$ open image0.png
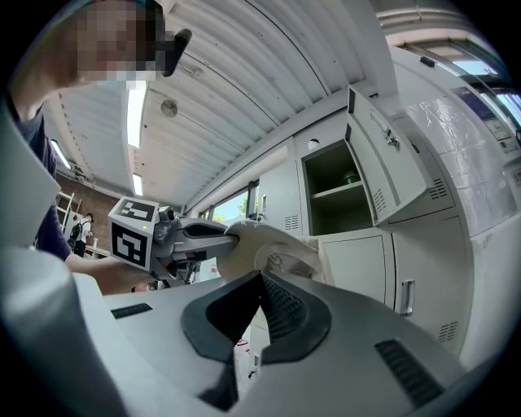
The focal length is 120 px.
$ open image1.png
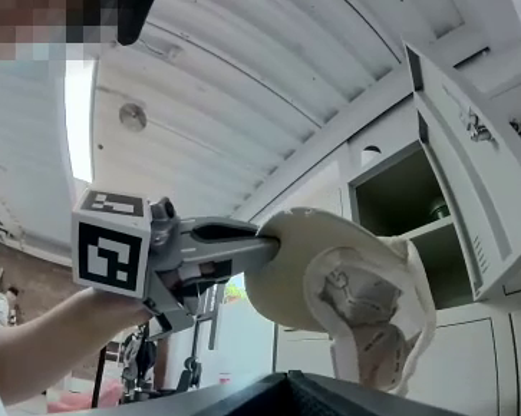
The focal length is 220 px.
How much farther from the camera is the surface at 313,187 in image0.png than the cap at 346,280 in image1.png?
16.9 inches

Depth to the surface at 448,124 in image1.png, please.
11.5 inches

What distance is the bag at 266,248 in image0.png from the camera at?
8.5 inches

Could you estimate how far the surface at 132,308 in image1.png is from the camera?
7.3 inches

